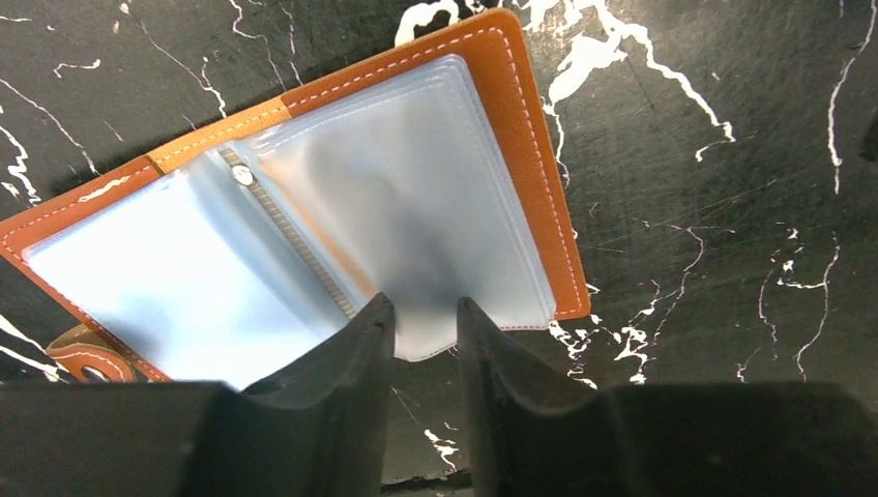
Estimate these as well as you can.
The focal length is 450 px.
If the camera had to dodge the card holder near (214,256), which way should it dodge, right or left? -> Right.
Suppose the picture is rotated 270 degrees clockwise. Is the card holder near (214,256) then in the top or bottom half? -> Bottom.
